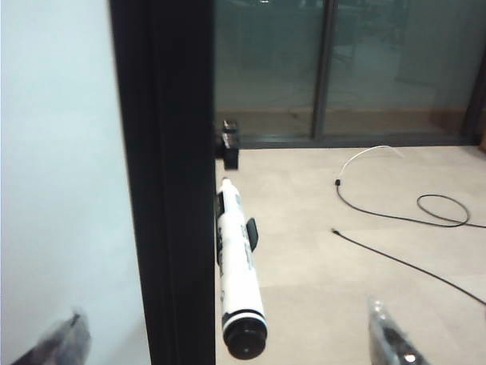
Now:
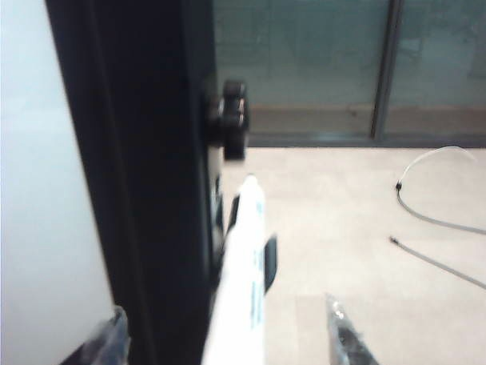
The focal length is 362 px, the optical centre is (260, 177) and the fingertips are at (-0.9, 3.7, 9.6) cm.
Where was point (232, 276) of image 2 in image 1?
[232, 240]
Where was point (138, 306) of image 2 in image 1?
[168, 268]
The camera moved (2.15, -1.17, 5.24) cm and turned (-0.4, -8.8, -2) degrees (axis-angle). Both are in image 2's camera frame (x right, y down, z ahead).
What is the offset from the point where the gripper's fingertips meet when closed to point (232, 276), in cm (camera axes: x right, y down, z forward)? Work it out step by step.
Match in image 1: (232, 240)
Lens distortion: small
Without the rotation = (232, 240) rotated by (0.4, 8.8, 2) degrees = (286, 237)
Shift in x = 286 - 232 = 54 px
Pixels from centre = 286 - 260 = 26 px
Depth = (focal length · move right - pixels from centre · move ahead) / shift = (362 · 2.15 - 26 · 5.24) / 54 = (778.3 - 136.24) / 54 = 642.06 / 54 = 11.9 cm
Right of the camera = (x - centre x) · depth / focal length = (232 - 260) · 11.9 / 362 = -0.9 cm
Down from the camera = (y - centre y) · depth / focal length = (276 - 177) · 11.9 / 362 = 3.3 cm
From the fingertips = (right, down, depth) - fingertips = (-0.9, 3.3, 11.9) - (-0.9, 3.7, 9.6) = (0.0, -0.4, 2.3) cm
Is that point where the fingertips would close? no
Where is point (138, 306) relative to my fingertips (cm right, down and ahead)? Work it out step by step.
Match in image 1: (168, 268)
Lens distortion: small
Without the rotation = (168, 268) rotated by (0.4, 8.8, 2) degrees = (223, 261)
Shift in x = 223 - 138 = 85 px
Pixels from centre = 223 - 260 = -37 px
Depth = (focal length · move right - pixels from centre · move ahead) / shift = (362 · 2.15 - (-37) · 5.24) / 85 = (778.3 - (-193.88)) / 85 = 972.18 / 85 = 11.4 cm
Right of the camera = (x - centre x) · depth / focal length = (138 - 260) · 11.4 / 362 = -3.8 cm
Down from the camera = (y - centre y) · depth / focal length = (306 - 177) · 11.4 / 362 = 4.1 cm
From the fingertips = (right, down, depth) - fingertips = (-3.8, 4.1, 11.4) - (-0.9, 3.7, 9.6) = (-2.9, 0.4, 1.8) cm
Is that point where the fingertips would close? maybe
